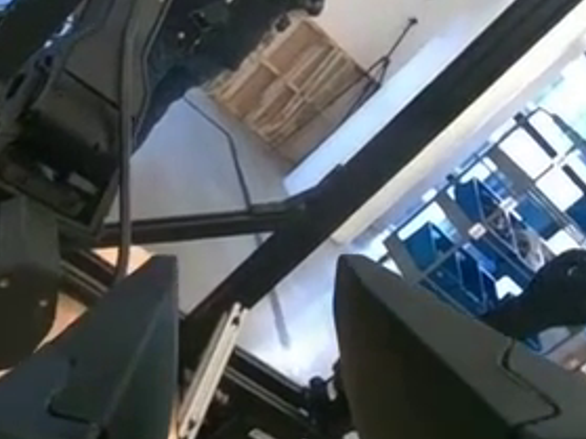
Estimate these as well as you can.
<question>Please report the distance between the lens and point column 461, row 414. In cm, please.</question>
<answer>~7.1 cm.</answer>
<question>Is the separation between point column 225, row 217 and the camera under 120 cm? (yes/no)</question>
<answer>Yes.</answer>
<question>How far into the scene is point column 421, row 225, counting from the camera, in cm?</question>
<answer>~540.6 cm.</answer>
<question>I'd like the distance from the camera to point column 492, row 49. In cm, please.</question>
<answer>~67.0 cm.</answer>
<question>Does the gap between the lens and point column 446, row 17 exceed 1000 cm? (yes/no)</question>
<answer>No.</answer>
